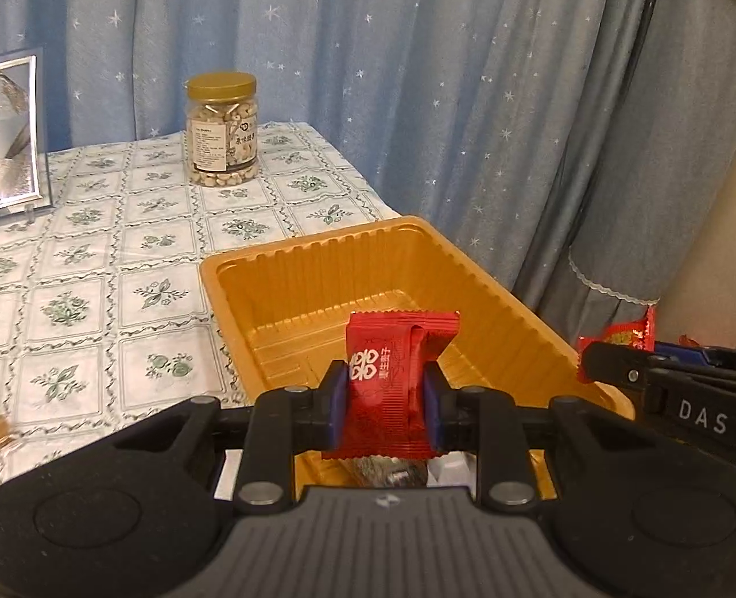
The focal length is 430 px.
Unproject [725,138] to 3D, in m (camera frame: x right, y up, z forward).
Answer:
(0.951, 0.408, 0.785)

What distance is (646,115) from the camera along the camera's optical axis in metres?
0.879

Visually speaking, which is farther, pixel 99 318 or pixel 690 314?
pixel 690 314

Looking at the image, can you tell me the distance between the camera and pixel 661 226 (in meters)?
0.985

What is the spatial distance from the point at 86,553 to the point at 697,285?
65.93 inches

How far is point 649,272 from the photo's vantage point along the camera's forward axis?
1087 millimetres

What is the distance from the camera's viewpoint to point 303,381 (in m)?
0.325

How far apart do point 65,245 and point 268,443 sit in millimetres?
463

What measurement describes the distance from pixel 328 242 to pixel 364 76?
65.2 cm

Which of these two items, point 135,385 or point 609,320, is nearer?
point 135,385

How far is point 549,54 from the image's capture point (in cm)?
96.3

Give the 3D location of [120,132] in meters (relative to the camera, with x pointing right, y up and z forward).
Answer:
(-0.447, 0.287, 0.637)

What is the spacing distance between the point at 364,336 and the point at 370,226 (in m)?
0.246

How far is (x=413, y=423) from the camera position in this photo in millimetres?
137

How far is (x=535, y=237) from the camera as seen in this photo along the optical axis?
1363mm

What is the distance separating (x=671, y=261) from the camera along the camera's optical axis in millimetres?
1058

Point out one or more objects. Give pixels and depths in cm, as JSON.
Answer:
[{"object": "red snack packet", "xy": [392, 373], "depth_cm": 14.3}, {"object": "floral tablecloth", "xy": [81, 247], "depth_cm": 40.0}, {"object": "orange plastic tray", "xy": [456, 259], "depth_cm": 36.5}, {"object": "gold lid", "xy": [222, 85], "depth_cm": 46.8}]

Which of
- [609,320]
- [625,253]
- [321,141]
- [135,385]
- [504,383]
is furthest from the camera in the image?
[609,320]
